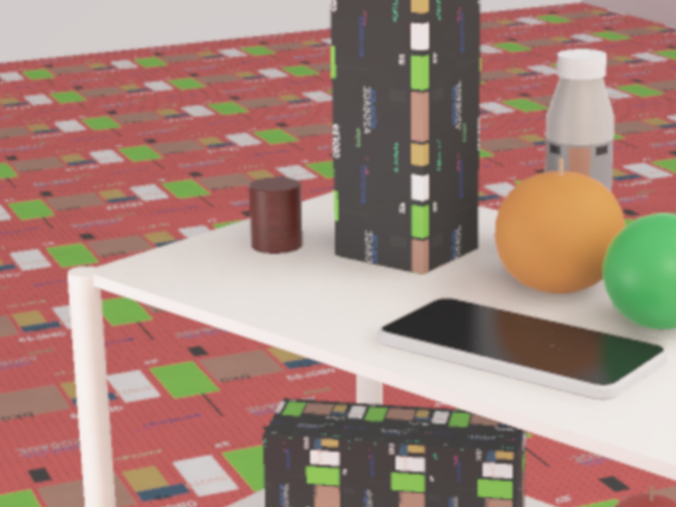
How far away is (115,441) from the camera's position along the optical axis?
7.881 feet

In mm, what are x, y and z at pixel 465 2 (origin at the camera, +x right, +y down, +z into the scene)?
(80, -158, 1038)

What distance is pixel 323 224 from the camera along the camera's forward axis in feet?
3.825

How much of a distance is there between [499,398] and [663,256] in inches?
5.24

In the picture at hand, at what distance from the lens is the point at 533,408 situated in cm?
85.1

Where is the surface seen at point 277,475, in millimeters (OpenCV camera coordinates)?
(-41, 152, 1114)

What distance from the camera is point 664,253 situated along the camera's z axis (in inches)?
36.23

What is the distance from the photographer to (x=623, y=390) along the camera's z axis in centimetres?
86.6

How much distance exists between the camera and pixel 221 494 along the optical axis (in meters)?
2.233

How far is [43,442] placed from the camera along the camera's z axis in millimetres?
2400

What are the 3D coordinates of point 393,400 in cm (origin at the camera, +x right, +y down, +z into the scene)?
(8.6, 22.7, 253.3)

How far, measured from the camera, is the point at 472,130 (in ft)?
3.515

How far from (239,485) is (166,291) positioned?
125.7 cm

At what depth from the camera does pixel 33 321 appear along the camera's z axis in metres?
2.891
